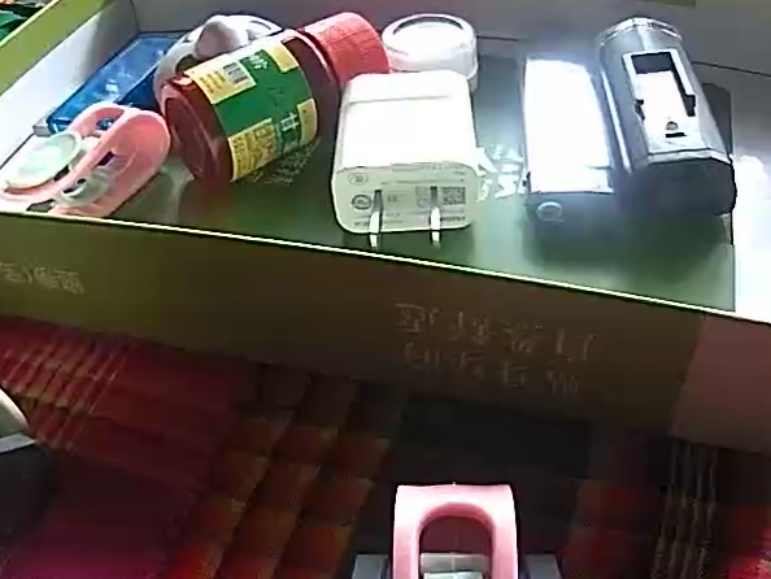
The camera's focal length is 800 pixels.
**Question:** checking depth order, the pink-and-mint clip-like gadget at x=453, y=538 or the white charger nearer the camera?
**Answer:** pink-and-mint clip-like gadget

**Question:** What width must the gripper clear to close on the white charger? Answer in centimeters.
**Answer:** 3.2

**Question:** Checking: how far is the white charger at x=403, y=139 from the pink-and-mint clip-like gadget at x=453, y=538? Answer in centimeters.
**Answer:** 9.9

